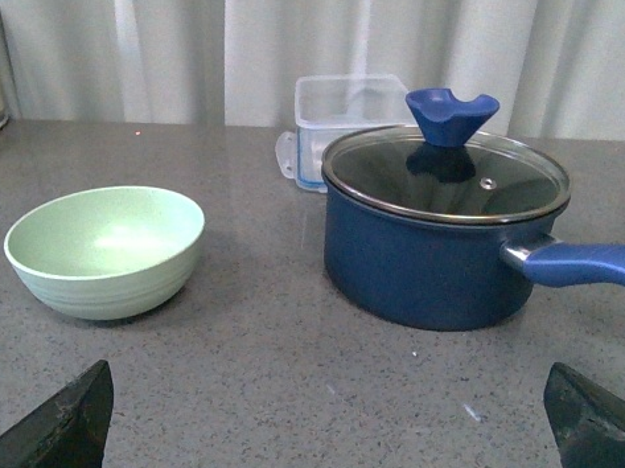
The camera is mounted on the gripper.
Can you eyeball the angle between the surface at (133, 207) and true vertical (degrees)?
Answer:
approximately 18°
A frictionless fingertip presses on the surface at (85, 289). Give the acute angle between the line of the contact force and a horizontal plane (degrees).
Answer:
approximately 13°
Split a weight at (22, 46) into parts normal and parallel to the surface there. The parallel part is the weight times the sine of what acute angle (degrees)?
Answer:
approximately 83°
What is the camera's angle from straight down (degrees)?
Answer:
approximately 62°
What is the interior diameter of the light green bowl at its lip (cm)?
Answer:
approximately 12.6 cm
